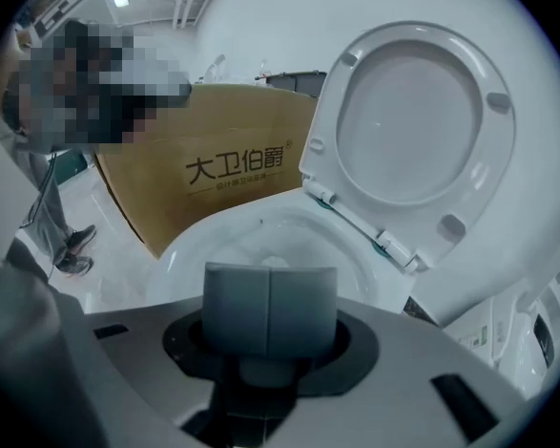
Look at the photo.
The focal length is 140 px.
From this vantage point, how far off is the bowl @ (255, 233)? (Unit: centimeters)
About 33.7 cm from the camera.
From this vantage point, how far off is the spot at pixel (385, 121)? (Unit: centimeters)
About 18.7 cm from the camera.
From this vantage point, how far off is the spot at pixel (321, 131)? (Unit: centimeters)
About 27.7 cm from the camera.
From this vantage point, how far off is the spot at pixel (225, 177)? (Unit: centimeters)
About 43.4 cm from the camera.
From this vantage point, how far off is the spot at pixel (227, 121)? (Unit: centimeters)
About 33.1 cm from the camera.
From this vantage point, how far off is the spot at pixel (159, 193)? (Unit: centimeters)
About 33.3 cm from the camera.
